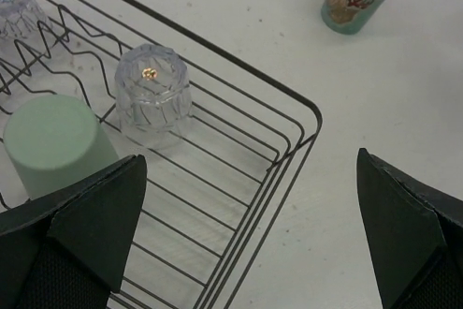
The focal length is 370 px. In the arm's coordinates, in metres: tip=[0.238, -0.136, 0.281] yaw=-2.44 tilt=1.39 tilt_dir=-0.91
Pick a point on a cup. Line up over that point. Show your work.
Cup: at (352, 0)
Where the gripper would land: (202, 277)
Gap right in the image ≈ 0.172 m
Gap up in the image ≈ 0.357 m
Image right, in the arm's axes = (cos(yaw), sin(yaw)) = (cos(-2.44), sin(-2.44)) = (-0.764, -0.645)
Image up, in the arm's axes = (-sin(yaw), cos(yaw)) = (0.645, -0.764)
Move = gap right × image right + gap up × image up = 0.172 × (-0.764, -0.645) + 0.357 × (0.645, -0.764) = (0.099, -0.384) m
New position = tip + move = (0.238, -0.136) + (0.099, -0.384) = (0.337, -0.520) m
Distance to move = √(0.099² + (-0.384)²) = 0.397 m
Already lined up (within 0.02 m)? 0.397 ≥ 0.02, so no
